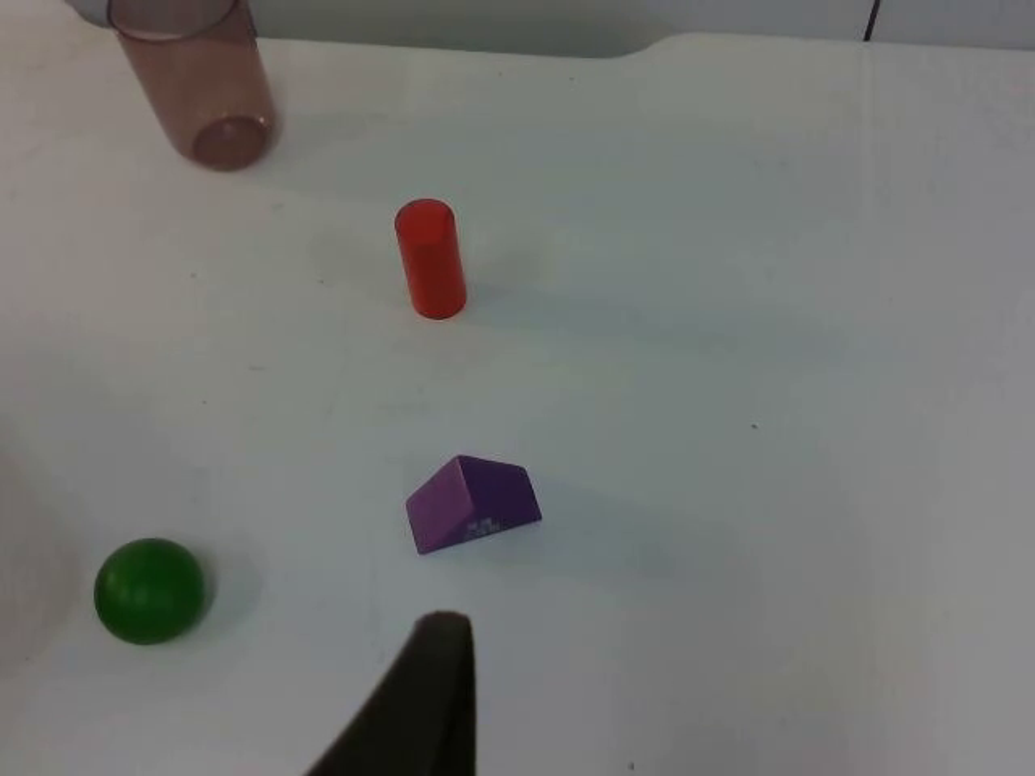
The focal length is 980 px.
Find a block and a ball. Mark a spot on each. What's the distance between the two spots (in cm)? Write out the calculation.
Block: at (473, 500), depth: about 42.1 cm
Ball: at (149, 589), depth: about 40.6 cm
Offset in the image plane: about 13.6 cm
Depth offset = 42.1 - 40.6 = 1.5 cm
Distance = sqrt(offset in the image plane^2 + depth offset^2) = sqrt(13.6^2 + 1.5^2) = 13.7 cm
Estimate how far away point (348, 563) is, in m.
0.446
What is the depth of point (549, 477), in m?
0.464
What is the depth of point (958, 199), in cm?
54.4
